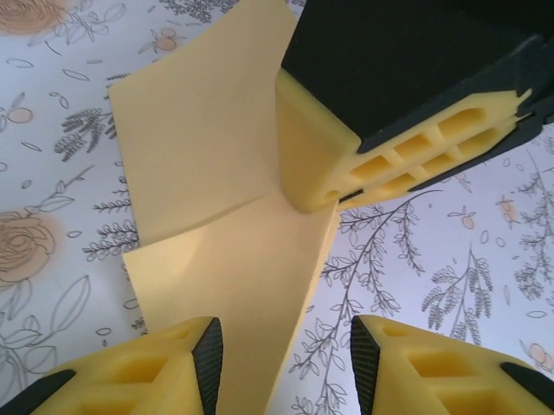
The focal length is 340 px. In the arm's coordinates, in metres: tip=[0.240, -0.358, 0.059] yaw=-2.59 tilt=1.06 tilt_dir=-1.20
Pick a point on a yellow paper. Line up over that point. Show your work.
Yellow paper: at (247, 268)
Spot straight below the gripper: (255, 355)
Offset right in the picture ≈ -0.006 m
Offset up in the picture ≈ 0.033 m
Picture right, in the arm's axes = (cos(yaw), sin(yaw)) = (cos(-2.59), sin(-2.59)) = (-0.852, -0.524)
Picture up, in the arm's axes = (-sin(yaw), cos(yaw)) = (0.524, -0.852)
Move = offset right × picture right + offset up × picture up = -0.006 × (-0.852, -0.524) + 0.033 × (0.524, -0.852) = (0.022, -0.025) m
Goal = tip + move = (0.240, -0.358) + (0.022, -0.025) = (0.262, -0.383) m
Length of the move = √(0.022² + (-0.025)²) = 0.033 m
Lined up before the move (within 0.02 m)? 0.033 ≥ 0.02, so no
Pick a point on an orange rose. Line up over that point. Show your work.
Orange rose: at (28, 244)
Spot straight below the gripper: (255, 355)
Offset right in the picture ≈ -0.088 m
Offset up in the picture ≈ 0.036 m
Picture right, in the arm's axes = (cos(yaw), sin(yaw)) = (cos(-2.59), sin(-2.59)) = (-0.852, -0.524)
Picture up, in the arm's axes = (-sin(yaw), cos(yaw)) = (0.524, -0.852)
Move = offset right × picture right + offset up × picture up = -0.088 × (-0.852, -0.524) + 0.036 × (0.524, -0.852) = (0.094, 0.015) m
Goal = tip + move = (0.240, -0.358) + (0.094, 0.015) = (0.334, -0.343) m
Length of the move = √(0.094² + 0.015²) = 0.095 m
Lined up before the move (within 0.02 m)? 0.095 ≥ 0.02, so no
